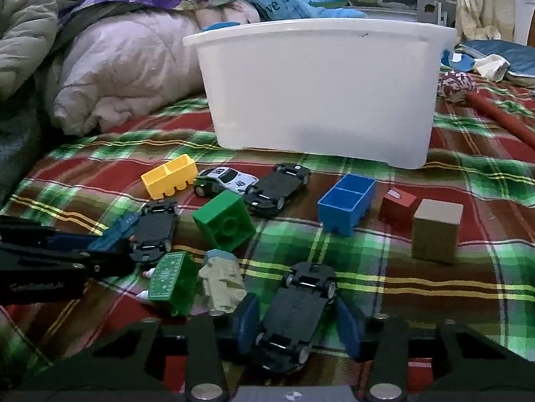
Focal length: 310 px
1. Of the red cube at [398, 207] or the black toy car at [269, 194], which one would someone be wrong to call the one on the left in this photo?
the red cube
2. From the camera's view, the red cube at [398, 207] is not on which side of the black toy car: left or right?
left
